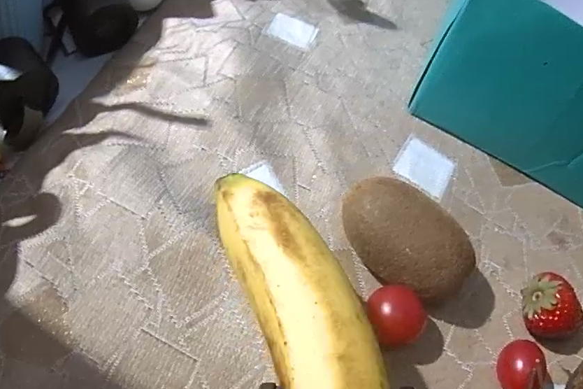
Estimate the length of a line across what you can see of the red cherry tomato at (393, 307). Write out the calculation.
Physical size: about 2.7 cm
Edges: (384, 286), (409, 343)
Size in the image = sqrt((409 - 384)^2 + (343 - 286)^2) = 62 px
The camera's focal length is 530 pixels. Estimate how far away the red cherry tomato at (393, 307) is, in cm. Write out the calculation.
Depth = focal length * physical size / size in the image = 530 * 2.7 / 62 = 23.1 cm
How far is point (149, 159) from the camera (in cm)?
24.6
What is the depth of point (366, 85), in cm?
31.9
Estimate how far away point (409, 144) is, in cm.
30.3
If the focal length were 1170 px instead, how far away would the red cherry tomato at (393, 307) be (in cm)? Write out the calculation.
Depth = focal length * physical size / size in the image = 1170 * 2.7 / 62 = 51.0 cm
